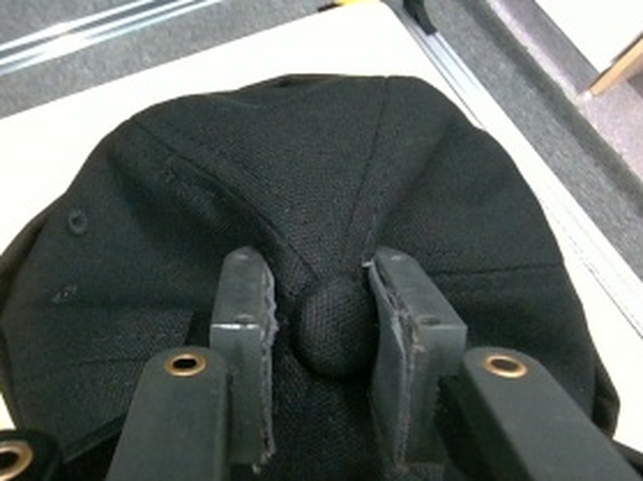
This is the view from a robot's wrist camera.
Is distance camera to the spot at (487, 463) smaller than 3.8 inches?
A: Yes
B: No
A: Yes
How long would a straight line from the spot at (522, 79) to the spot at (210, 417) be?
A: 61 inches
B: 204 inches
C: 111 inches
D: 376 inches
A: 61 inches
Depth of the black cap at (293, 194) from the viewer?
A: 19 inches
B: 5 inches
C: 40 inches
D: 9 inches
B: 5 inches
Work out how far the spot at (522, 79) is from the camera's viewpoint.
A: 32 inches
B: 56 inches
B: 56 inches
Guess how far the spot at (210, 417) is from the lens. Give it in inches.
2 inches
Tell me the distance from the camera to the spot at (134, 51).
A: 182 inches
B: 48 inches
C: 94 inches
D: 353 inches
B: 48 inches
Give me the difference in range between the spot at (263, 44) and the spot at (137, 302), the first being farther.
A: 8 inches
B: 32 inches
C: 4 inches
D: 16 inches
D: 16 inches
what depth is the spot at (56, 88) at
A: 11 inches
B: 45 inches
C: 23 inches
B: 45 inches
